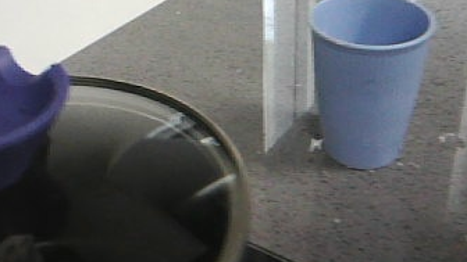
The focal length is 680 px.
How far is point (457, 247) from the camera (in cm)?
42.4
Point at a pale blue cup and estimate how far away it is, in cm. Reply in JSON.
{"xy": [364, 101], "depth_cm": 45.2}
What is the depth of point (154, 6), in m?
0.71
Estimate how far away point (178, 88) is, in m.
0.58
